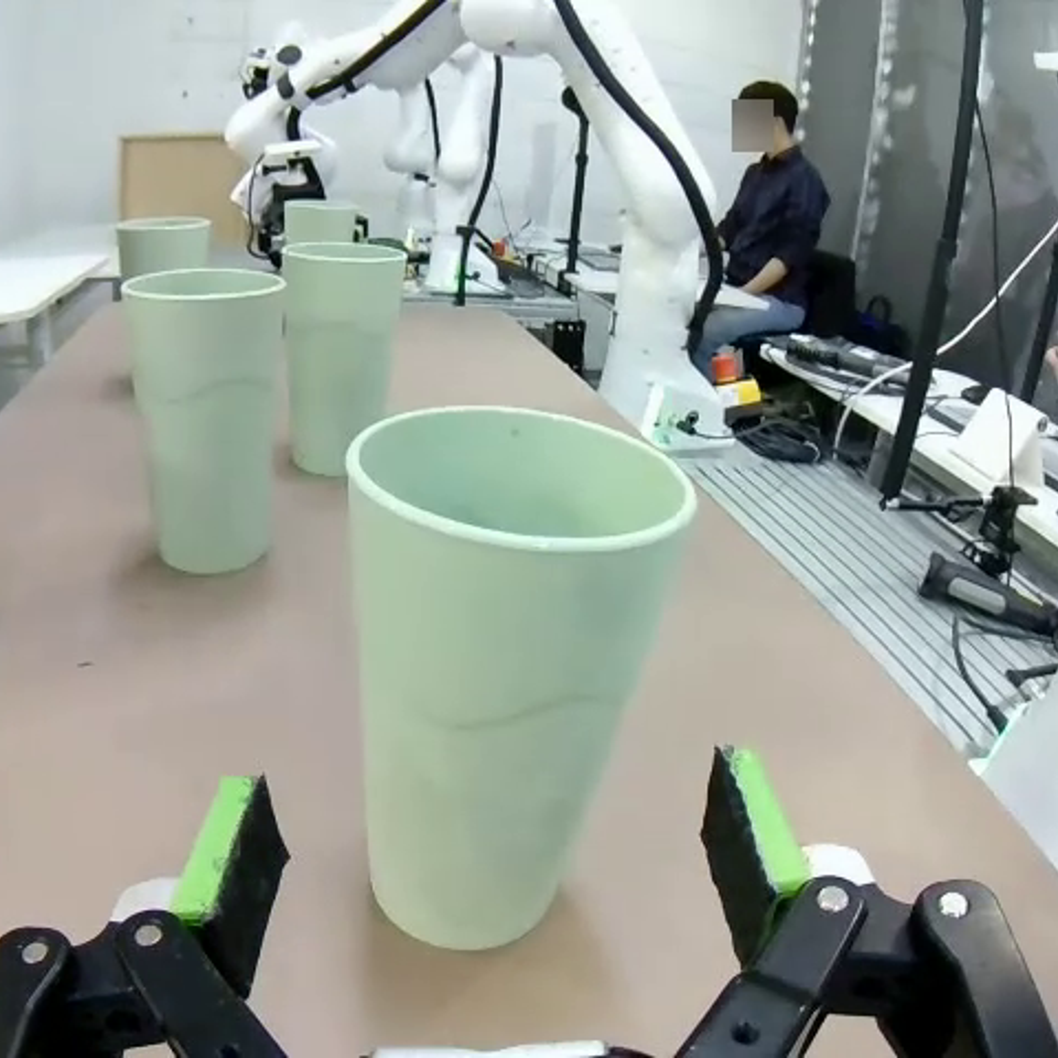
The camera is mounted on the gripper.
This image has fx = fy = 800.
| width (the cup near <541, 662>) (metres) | 0.072 |
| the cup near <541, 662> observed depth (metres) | 0.177 |
